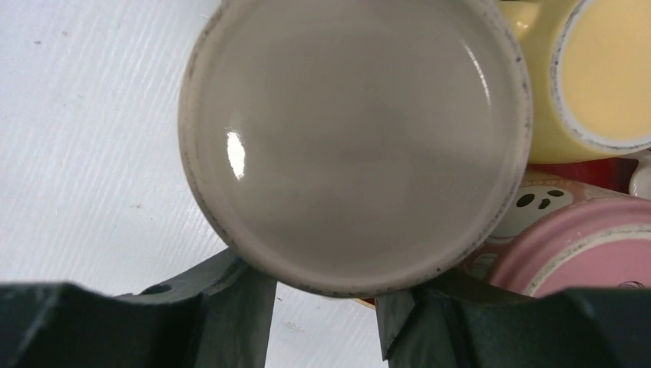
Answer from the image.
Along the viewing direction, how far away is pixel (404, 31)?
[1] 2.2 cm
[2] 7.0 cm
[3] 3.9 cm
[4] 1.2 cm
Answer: [2]
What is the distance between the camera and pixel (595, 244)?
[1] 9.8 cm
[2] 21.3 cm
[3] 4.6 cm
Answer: [1]
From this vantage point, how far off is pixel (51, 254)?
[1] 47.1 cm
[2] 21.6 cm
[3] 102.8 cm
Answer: [2]
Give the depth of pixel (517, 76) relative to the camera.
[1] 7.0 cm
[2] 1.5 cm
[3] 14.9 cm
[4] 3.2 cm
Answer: [1]
